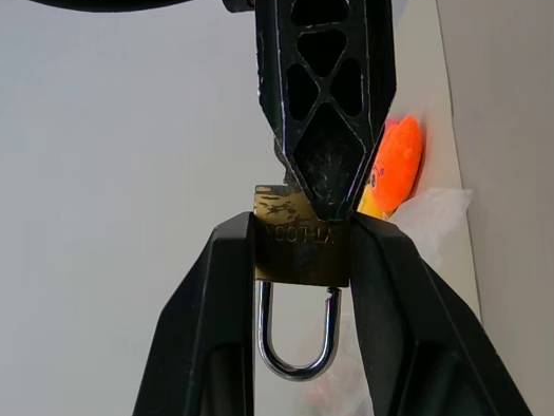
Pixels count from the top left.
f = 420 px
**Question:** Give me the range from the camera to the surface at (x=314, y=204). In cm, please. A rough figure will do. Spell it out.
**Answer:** Nine centimetres

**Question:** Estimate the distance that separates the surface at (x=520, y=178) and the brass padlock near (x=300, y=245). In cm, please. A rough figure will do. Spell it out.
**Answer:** Twenty-three centimetres

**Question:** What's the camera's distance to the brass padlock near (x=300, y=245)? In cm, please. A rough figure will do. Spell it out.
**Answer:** Nine centimetres

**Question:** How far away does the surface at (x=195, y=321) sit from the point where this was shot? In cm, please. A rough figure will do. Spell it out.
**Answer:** Six centimetres

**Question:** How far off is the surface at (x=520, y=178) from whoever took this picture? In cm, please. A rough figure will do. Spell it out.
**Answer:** Twenty-seven centimetres

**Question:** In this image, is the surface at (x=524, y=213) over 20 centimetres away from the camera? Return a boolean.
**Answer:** True

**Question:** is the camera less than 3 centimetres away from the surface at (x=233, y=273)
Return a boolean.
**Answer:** False

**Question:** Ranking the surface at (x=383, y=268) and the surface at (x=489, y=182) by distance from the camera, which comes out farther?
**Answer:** The surface at (x=489, y=182)

